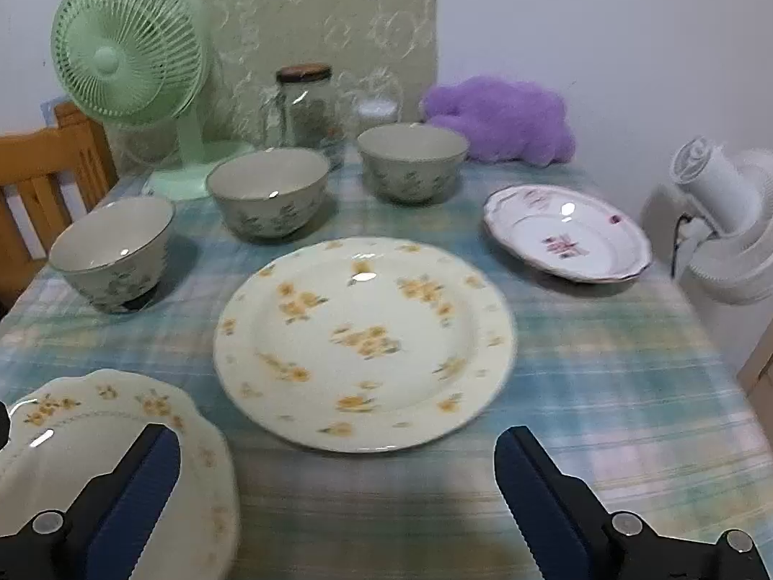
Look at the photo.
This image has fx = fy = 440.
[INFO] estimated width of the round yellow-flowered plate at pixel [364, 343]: 20.6 centimetres
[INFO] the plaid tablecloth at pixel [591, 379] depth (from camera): 28.9 centimetres
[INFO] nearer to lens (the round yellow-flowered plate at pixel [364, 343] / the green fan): the round yellow-flowered plate
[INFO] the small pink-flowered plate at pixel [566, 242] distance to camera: 41.4 centimetres
